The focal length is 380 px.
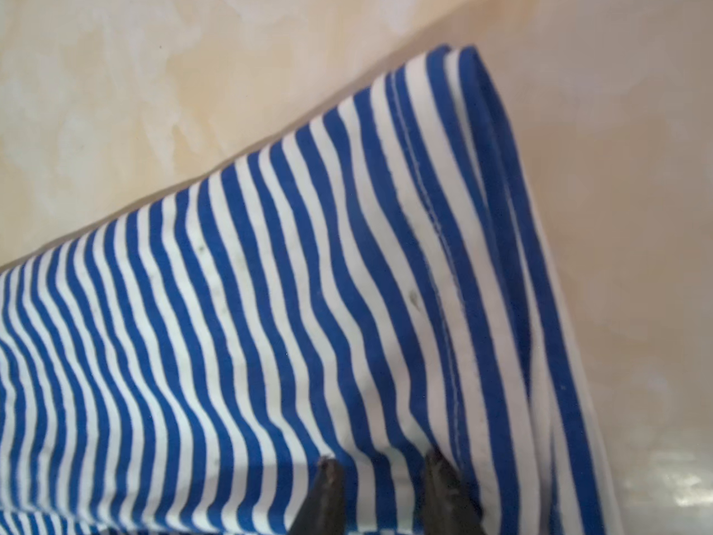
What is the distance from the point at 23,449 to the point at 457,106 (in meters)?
0.196

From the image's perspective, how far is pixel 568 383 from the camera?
79mm

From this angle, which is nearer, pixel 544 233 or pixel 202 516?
pixel 544 233

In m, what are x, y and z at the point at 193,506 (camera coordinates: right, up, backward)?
(-0.050, -0.069, -0.121)

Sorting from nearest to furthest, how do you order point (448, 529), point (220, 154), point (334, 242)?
point (448, 529), point (334, 242), point (220, 154)

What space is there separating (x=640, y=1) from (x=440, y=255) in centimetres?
6.3

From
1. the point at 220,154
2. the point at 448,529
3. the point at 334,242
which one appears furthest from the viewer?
the point at 220,154

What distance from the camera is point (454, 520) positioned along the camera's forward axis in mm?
70

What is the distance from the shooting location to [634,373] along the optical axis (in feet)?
0.259

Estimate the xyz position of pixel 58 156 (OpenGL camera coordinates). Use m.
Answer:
(-0.107, 0.038, -0.144)

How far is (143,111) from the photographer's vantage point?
0.126 m

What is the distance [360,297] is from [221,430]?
0.063 m

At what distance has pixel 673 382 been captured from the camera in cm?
7.6

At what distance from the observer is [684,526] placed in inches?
3.08

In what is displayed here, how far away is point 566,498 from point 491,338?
36 mm

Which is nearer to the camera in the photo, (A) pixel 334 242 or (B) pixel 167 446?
(A) pixel 334 242

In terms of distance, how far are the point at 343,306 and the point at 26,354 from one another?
0.138 metres

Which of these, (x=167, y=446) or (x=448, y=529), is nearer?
(x=448, y=529)

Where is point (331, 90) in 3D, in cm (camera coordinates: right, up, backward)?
(-0.6, 4.4, -10.0)

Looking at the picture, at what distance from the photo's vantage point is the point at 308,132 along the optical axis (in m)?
0.096

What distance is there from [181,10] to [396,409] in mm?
124

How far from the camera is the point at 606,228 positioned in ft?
0.256

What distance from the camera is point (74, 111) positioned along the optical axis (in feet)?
0.452
